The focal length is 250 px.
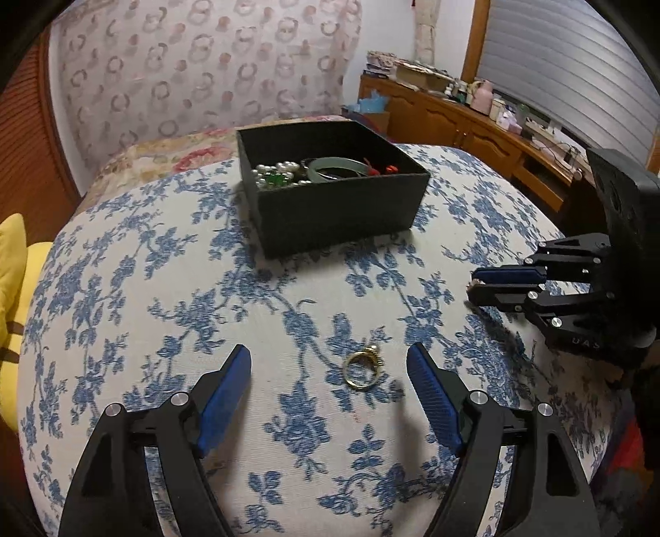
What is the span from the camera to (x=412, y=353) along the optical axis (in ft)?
0.363

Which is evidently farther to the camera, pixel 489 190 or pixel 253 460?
pixel 489 190

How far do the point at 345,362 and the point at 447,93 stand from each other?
192.4 cm

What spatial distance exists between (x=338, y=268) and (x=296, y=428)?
4.24 inches

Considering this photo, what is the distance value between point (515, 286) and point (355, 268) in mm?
114

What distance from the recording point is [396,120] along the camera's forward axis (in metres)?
1.553

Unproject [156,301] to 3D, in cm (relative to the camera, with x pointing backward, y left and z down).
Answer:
(-14.5, 11.9, 1.4)

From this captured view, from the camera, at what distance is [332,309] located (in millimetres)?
156

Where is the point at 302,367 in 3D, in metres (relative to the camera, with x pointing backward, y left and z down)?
(-0.131, 0.015, 0.046)

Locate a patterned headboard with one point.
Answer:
[198,62]

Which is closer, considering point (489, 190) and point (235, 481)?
point (235, 481)

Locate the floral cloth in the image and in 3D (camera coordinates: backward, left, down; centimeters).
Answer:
(164, 330), at (-13.3, 10.4, 3.1)

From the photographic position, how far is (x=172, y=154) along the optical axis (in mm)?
886

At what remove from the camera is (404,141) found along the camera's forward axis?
5.187 ft

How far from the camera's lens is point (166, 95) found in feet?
3.743

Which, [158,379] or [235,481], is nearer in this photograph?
[235,481]

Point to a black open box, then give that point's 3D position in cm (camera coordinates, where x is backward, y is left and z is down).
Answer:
[330, 206], at (-15.7, 0.0, -4.8)

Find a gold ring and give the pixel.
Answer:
(363, 367)

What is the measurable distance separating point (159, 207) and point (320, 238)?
0.576 feet

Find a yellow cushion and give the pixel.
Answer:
[12, 289]

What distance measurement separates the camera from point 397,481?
95 millimetres

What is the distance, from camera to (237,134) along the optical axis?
0.189 meters
